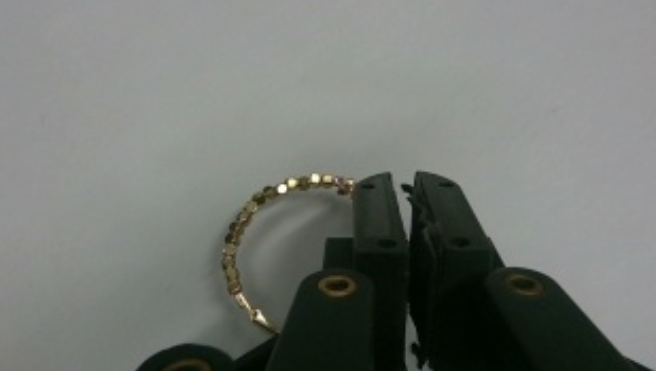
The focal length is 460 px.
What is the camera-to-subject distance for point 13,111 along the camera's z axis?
0.464ft

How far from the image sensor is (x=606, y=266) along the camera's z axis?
11.7 centimetres

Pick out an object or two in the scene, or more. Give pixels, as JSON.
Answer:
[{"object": "gold beaded hoop", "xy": [251, 234]}]

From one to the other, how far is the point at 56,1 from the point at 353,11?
0.102 meters

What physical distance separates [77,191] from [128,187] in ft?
0.043

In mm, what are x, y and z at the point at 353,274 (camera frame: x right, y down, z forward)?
(4, 14, 73)

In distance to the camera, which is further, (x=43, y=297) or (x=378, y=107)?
(x=378, y=107)

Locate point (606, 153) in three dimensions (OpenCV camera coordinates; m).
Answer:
(0.085, -0.010, 0.134)

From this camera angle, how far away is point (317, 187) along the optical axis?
0.113 metres

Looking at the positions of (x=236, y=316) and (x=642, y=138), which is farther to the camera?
(x=642, y=138)

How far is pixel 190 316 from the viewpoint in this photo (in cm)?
11.1

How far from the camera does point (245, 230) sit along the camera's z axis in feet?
0.398

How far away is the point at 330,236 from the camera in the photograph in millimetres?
111

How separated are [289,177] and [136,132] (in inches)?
1.86

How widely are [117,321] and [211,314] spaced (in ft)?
0.071

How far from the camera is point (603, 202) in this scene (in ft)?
0.414

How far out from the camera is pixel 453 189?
9.4 centimetres

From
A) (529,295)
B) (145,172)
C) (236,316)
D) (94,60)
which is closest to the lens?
(529,295)
